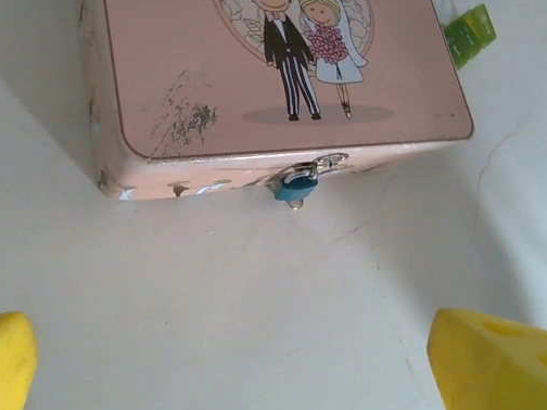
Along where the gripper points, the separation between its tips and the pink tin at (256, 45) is 18 centimetres.
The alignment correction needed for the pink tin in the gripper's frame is 2 centimetres to the right and 3 centimetres up.
